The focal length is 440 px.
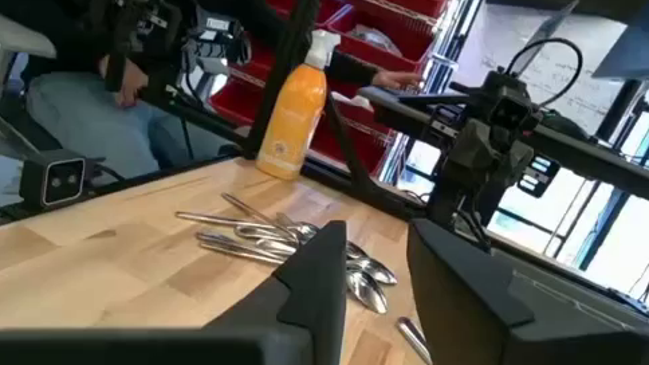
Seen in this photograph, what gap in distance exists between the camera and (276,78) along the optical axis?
29.34 inches

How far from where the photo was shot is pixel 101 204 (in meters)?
0.466

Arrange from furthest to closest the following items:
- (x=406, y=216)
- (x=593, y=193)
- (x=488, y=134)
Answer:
(x=593, y=193), (x=406, y=216), (x=488, y=134)

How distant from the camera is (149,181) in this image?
55.4 centimetres

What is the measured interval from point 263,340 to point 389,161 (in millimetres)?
2375

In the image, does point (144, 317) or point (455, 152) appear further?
point (455, 152)

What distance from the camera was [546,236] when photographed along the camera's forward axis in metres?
3.312

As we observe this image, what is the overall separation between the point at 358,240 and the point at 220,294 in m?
0.261

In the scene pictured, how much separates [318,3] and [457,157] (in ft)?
1.191

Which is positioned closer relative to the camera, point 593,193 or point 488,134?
point 488,134

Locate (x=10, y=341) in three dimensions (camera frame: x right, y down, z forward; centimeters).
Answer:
(-2.4, 1.2, 3.5)

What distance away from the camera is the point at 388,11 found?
233.7 cm

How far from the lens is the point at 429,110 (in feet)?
3.562

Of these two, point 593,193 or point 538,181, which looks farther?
point 593,193

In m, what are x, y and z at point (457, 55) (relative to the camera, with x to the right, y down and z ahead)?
(0.907, -0.861, 2.901)

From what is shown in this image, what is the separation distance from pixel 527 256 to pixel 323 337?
0.817 metres

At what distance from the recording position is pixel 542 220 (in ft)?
10.878

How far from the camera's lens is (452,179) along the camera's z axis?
2.412 ft

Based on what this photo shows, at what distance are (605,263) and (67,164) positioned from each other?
376.4 centimetres

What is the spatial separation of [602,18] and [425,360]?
3.140 meters

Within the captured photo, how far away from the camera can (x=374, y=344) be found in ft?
1.342

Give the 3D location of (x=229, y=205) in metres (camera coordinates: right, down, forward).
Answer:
(-0.122, 0.030, 0.572)

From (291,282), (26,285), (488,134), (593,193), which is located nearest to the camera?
(291,282)
